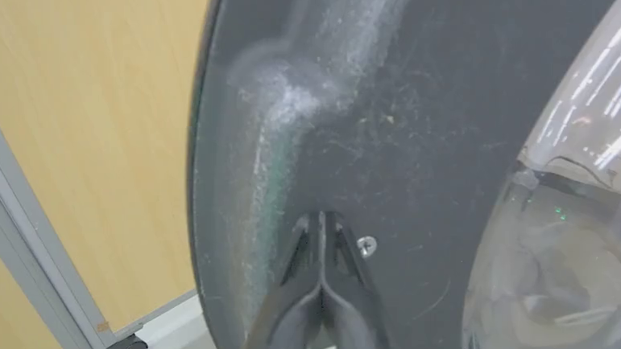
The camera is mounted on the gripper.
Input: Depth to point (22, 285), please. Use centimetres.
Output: about 62.2 cm
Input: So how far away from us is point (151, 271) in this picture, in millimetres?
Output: about 752 mm
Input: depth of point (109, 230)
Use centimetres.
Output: about 68.1 cm
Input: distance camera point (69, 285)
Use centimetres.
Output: about 66.9 cm
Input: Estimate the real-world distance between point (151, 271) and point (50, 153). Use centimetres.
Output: about 27.9 cm
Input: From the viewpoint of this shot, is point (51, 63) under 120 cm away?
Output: yep
